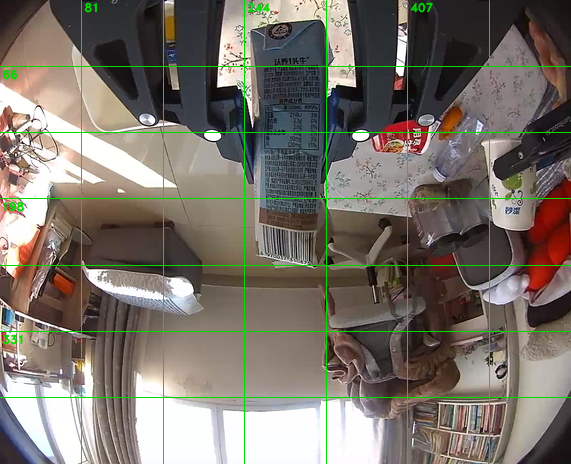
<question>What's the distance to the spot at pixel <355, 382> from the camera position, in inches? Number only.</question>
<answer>40.7</answer>
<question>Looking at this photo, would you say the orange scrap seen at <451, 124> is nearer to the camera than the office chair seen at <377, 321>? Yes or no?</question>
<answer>yes</answer>
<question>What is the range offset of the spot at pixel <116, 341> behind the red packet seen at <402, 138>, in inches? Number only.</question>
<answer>31.9</answer>
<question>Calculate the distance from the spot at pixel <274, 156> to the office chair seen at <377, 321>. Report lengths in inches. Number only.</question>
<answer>38.9</answer>
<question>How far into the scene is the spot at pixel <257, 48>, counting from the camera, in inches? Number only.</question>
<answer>2.9</answer>
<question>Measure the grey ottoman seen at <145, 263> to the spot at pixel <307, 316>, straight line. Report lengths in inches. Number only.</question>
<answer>50.7</answer>
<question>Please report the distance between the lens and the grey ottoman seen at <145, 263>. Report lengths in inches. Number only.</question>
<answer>34.9</answer>
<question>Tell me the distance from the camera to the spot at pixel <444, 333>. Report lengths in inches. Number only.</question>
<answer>34.4</answer>
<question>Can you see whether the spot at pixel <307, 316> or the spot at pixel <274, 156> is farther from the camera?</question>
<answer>spot at pixel <307, 316></answer>
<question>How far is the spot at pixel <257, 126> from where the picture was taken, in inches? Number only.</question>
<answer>3.6</answer>
